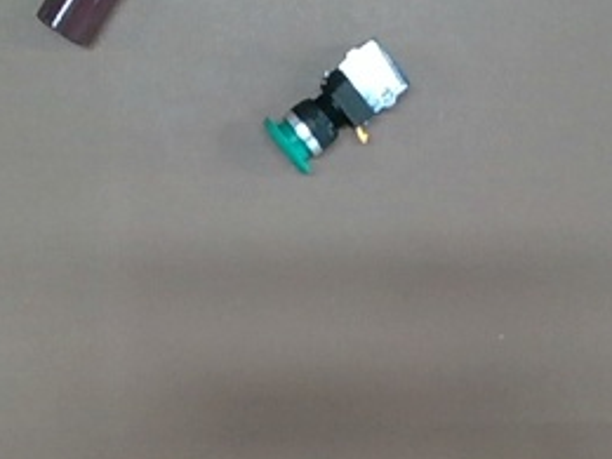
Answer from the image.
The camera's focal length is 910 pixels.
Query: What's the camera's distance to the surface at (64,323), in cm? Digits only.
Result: 54.4
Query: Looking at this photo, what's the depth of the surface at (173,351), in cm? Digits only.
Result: 54.5
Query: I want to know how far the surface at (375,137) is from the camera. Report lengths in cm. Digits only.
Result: 52.6
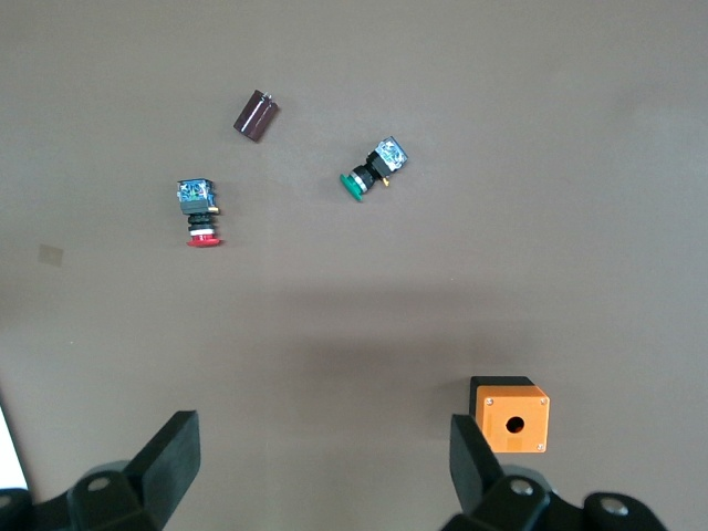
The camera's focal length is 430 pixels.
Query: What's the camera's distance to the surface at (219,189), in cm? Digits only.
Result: 52.8
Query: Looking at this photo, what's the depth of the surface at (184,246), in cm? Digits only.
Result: 53.9
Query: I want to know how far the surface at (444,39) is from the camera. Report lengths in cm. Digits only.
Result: 49.9
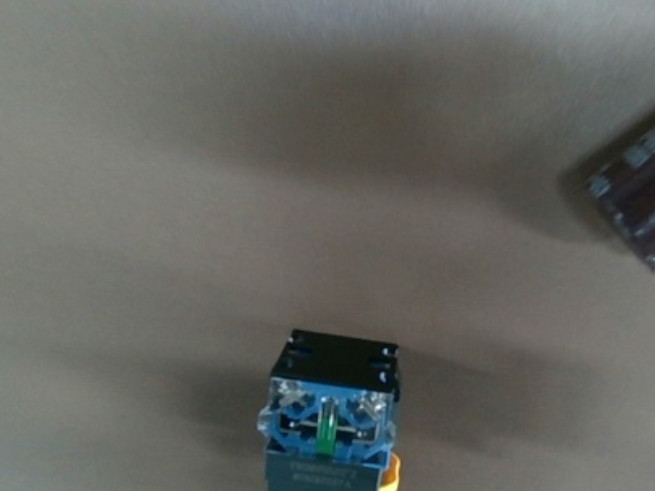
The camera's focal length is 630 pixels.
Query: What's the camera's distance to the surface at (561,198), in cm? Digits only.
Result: 16.2
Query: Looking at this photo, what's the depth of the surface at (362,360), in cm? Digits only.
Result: 17.4
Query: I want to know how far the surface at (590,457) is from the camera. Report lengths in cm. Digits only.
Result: 18.6
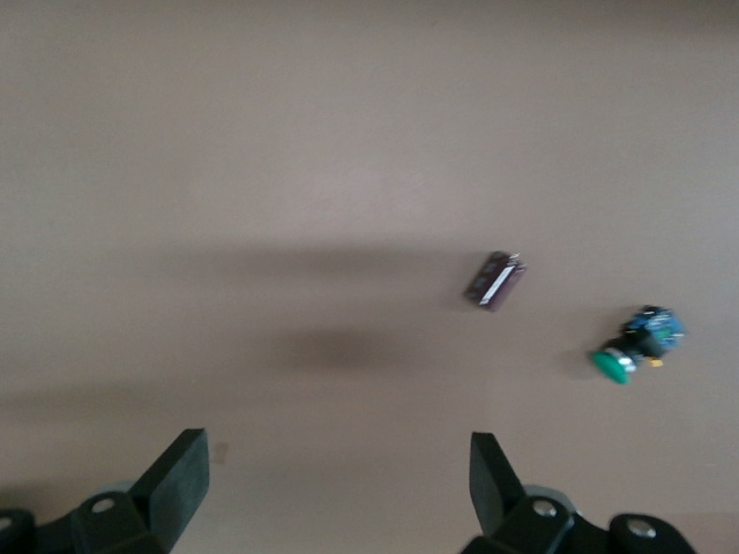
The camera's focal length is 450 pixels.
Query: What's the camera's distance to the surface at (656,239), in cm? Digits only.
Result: 42.6
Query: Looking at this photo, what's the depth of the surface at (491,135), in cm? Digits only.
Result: 40.6
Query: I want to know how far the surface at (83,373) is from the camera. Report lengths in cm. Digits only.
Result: 42.0
